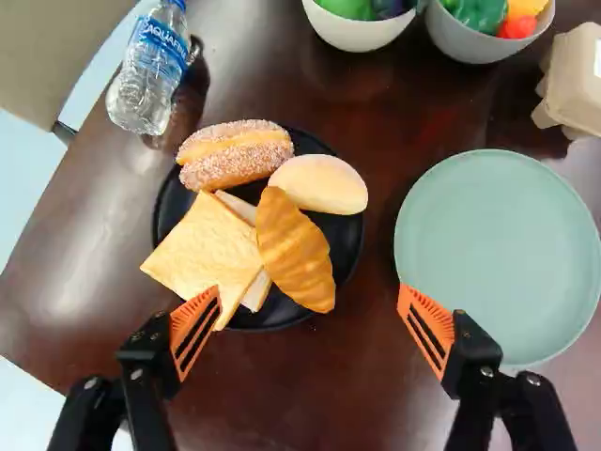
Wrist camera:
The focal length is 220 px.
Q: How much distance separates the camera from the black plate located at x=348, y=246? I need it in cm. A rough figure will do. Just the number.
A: 27
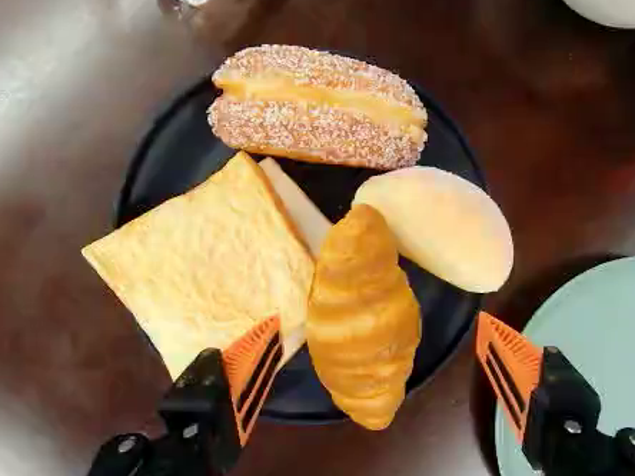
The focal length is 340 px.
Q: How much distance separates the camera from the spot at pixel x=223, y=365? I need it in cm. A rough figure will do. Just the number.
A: 14
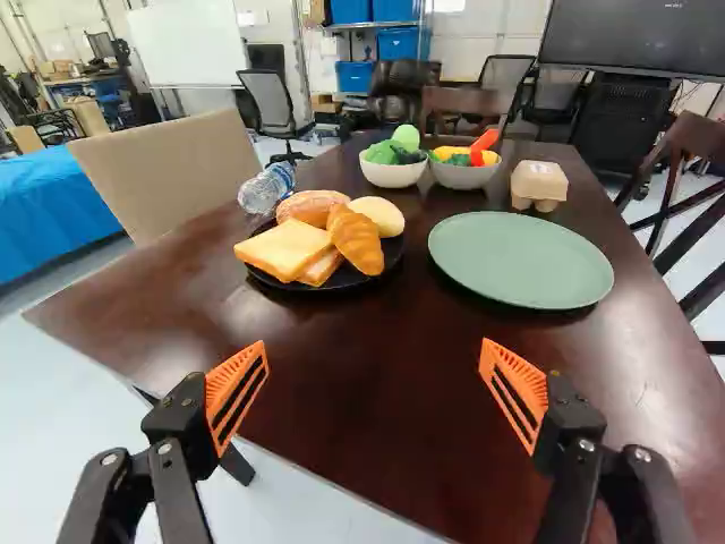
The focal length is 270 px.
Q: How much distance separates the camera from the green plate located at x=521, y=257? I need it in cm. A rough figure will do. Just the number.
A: 41
